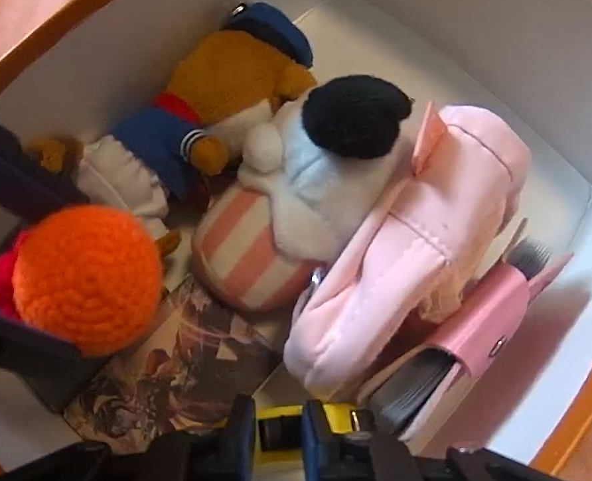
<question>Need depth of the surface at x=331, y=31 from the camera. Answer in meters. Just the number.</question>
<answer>0.287</answer>
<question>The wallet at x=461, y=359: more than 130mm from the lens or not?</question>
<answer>yes</answer>
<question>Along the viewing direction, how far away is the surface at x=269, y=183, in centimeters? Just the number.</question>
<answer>19.1</answer>
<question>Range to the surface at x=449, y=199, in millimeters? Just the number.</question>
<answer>164</answer>
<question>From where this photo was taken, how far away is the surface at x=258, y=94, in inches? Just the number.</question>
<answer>8.1</answer>
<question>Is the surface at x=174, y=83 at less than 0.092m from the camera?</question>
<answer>no</answer>
